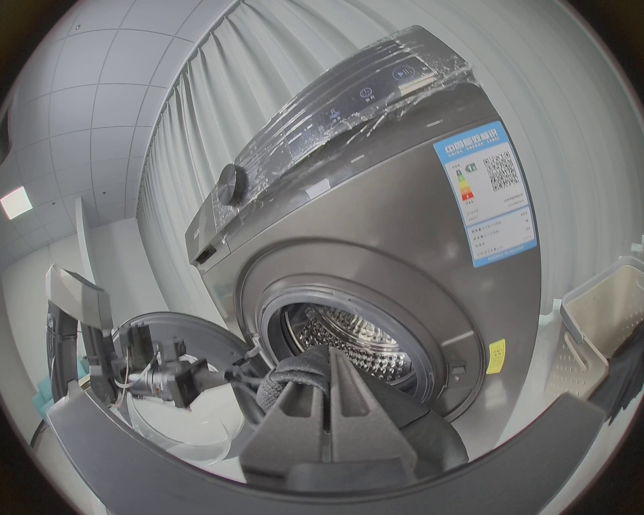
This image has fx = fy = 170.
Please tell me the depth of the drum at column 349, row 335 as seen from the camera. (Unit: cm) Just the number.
59.5
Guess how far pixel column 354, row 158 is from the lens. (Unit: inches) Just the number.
5.7
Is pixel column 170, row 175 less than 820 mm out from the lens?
no
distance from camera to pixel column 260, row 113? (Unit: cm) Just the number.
75.0
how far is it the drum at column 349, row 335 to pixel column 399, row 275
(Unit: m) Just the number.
0.502
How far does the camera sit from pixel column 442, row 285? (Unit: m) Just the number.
0.147
